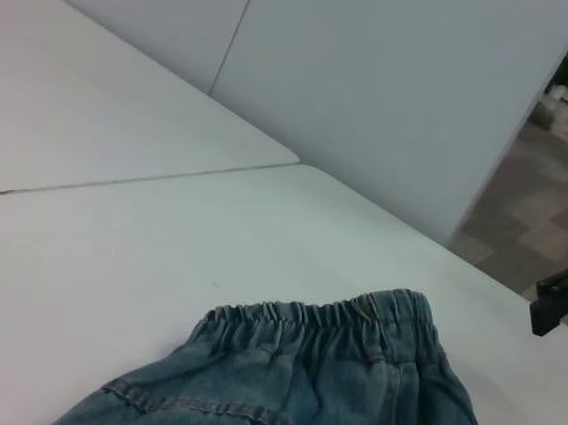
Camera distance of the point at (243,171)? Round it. 81 cm
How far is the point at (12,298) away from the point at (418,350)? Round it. 24 cm
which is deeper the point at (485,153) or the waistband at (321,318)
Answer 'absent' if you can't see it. the point at (485,153)
